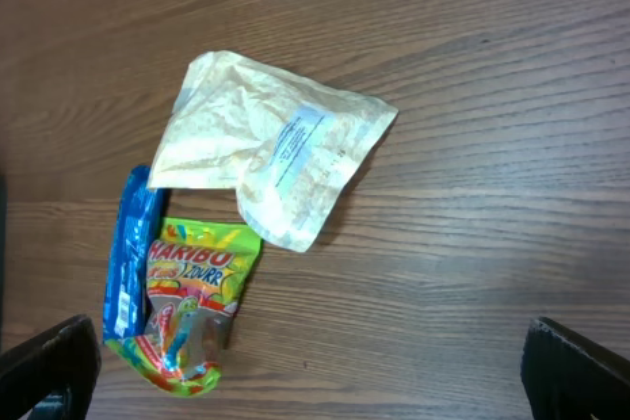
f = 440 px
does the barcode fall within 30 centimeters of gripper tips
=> Nope.
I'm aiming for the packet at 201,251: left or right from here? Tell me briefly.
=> Left, no doubt.
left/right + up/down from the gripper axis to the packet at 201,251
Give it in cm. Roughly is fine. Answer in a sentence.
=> The gripper should go 10 centimeters to the left and 17 centimeters down.
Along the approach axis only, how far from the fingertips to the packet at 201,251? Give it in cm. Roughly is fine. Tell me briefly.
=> Around 28 centimeters to go.
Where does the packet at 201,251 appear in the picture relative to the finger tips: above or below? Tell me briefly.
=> In the picture, the packet at 201,251 is above the finger tips.
